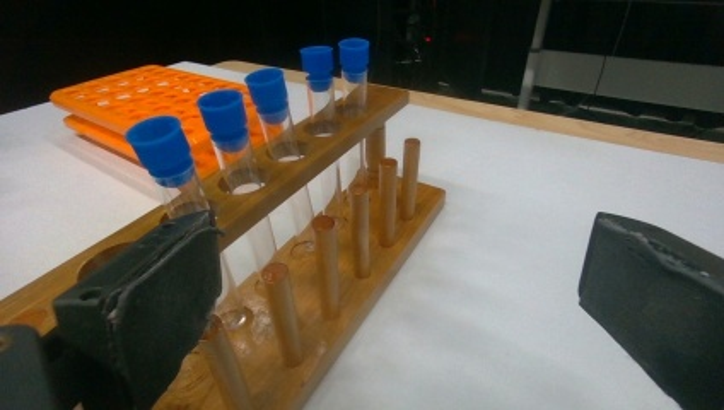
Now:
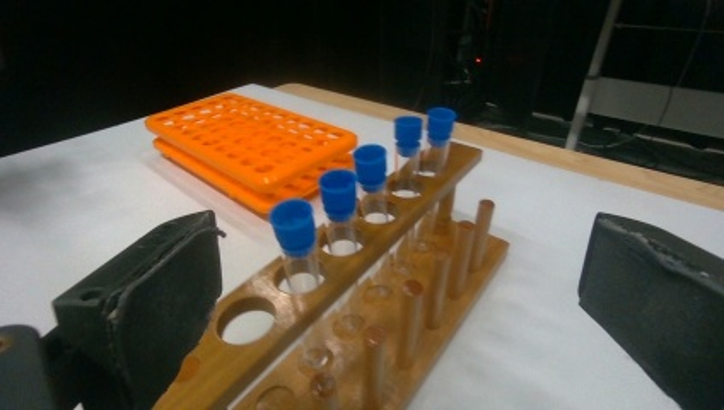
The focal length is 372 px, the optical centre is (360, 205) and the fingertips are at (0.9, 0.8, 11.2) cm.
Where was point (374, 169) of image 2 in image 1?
[271, 93]
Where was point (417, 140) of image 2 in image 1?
[328, 73]
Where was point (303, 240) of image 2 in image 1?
[173, 159]
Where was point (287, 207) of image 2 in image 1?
[152, 124]
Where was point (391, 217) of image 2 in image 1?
[304, 156]
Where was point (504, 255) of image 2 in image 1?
[441, 203]
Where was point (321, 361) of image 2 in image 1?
[239, 321]
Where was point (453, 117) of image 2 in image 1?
[366, 44]
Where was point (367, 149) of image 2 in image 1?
[262, 72]
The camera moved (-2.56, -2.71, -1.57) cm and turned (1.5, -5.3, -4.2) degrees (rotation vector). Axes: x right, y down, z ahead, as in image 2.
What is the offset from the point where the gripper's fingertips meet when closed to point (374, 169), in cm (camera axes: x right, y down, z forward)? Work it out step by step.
Match in image 1: (271, 93)
Lens distortion: small
Corrected for the turn = (271, 93) rotated by (-1.5, 5.3, 4.2) degrees = (315, 100)
Shift in y = 100 - 169 = -69 px
Pixels from centre = 100 - 205 = -105 px
Depth = (focal length * move down - pixels from centre * move ahead) / shift = (372 * (-2.71) - (-105) * (-1.57)) / (-69) = (-1008.12 - 164.85) / (-69) = -1172.97 / (-69) = 17.0 cm
Right of the camera = (x - centre x) * depth / focal length = (374 - 360) * 17.0 / 372 = 0.6 cm
Down from the camera = (y - centre y) * depth / focal length = (169 - 205) * 17.0 / 372 = -1.6 cm
Offset = (right, down, depth) - fingertips = (0.6, -1.6, 17.0) - (0.9, 0.8, 11.2) = (-0.3, -2.4, 5.8) cm
Between the fingers? no
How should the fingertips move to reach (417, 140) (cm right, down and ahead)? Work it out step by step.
Match in image 1: (328, 73)
Lens distortion: small
Corrected for the turn = (328, 73) rotated by (-1.5, 5.3, 4.2) degrees = (372, 83)
Shift in y = 83 - 140 = -57 px
Pixels from centre = 83 - 205 = -122 px
Depth = (focal length * move down - pixels from centre * move ahead) / shift = (372 * (-2.71) - (-122) * (-1.57)) / (-57) = (-1008.12 - 191.54) / (-57) = -1199.66 / (-57) = 21.0 cm
Right of the camera = (x - centre x) * depth / focal length = (417 - 360) * 21.0 / 372 = 3.2 cm
Down from the camera = (y - centre y) * depth / focal length = (140 - 205) * 21.0 / 372 = -3.7 cm
Offset = (right, down, depth) - fingertips = (3.2, -3.7, 21.0) - (0.9, 0.8, 11.2) = (2.3, -4.5, 9.8) cm
Between the fingers? no
